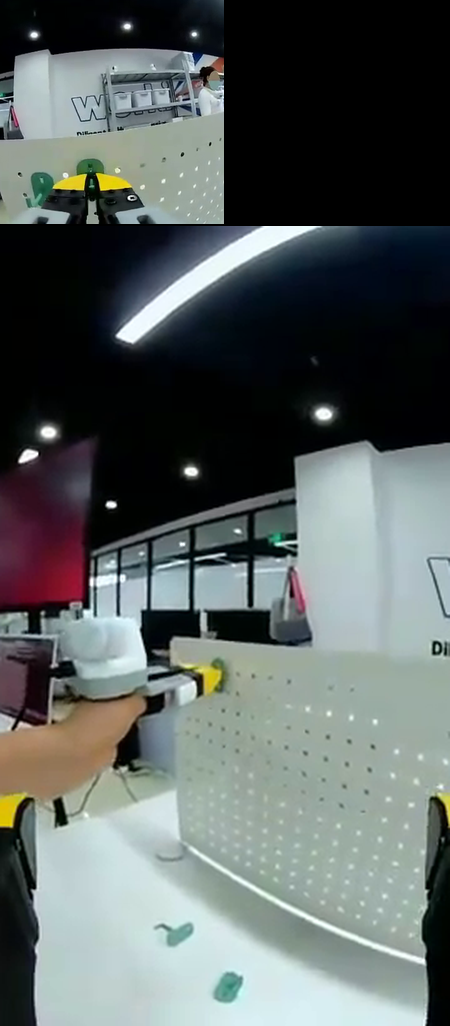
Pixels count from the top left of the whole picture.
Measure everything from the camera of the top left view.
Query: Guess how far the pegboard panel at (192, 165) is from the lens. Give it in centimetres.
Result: 14.7 centimetres
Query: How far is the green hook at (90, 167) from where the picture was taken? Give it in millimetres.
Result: 120 millimetres
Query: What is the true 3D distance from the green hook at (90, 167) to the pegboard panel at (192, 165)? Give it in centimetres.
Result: 12.4 centimetres
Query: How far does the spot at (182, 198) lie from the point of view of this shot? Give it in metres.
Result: 0.143 metres
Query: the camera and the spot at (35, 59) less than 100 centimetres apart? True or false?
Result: false
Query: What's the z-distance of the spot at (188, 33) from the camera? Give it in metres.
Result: 2.725 metres
